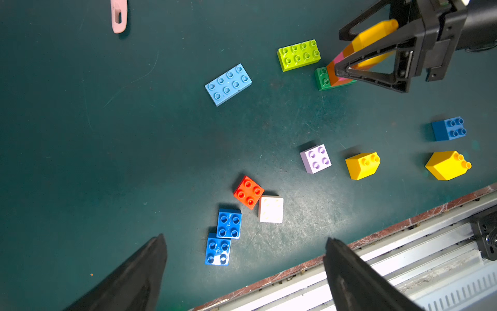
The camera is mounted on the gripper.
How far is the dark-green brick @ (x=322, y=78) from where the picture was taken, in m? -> About 0.266 m
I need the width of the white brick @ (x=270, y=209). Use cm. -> About 3.4 cm
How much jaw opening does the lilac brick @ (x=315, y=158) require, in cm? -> About 3.7 cm
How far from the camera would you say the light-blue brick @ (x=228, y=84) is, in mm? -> About 254 mm
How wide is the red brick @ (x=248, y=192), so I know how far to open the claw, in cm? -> About 3.3 cm
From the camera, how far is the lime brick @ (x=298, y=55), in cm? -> About 26.1 cm
